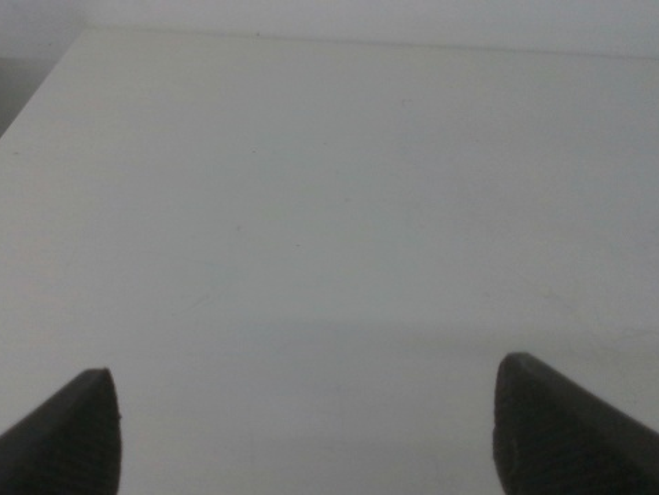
<question>closer to camera: pixel (239, 360) or pixel (183, 179)? Answer in JSON.</question>
<answer>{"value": "pixel (239, 360)"}</answer>
<question>How far into the scene is pixel (505, 238), counting from the camera? Use inches. Answer in JSON.</question>
<answer>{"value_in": 14.9}</answer>
<question>Does pixel (170, 191) or pixel (416, 349) sit farther from the camera? Answer in JSON.</question>
<answer>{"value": "pixel (170, 191)"}</answer>
<question>How far is pixel (170, 191) located from pixel (416, 349)? Use inches. Answer in JSON.</question>
<answer>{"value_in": 7.4}</answer>
